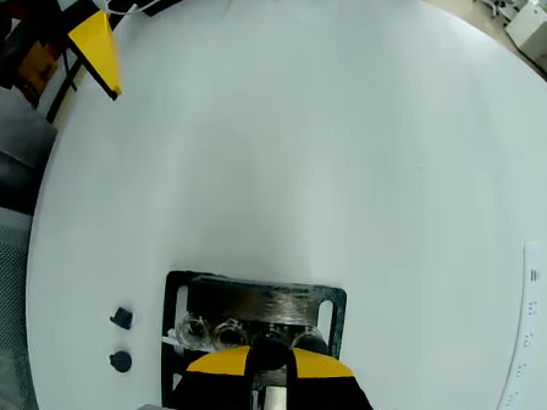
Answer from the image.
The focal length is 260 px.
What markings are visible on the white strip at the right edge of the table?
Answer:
Small dark printed marks
Say the depth of the dark rubber stopper at pixel 271,349. Give it in mm.
Answer:
Roughly 114 mm.
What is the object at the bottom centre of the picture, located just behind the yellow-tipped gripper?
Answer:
It is a dark rack or tray with handle openings at its ends, holding clear round containers.
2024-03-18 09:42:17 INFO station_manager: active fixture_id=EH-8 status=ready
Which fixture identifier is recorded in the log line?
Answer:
EH-8
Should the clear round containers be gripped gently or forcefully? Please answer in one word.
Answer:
Gently
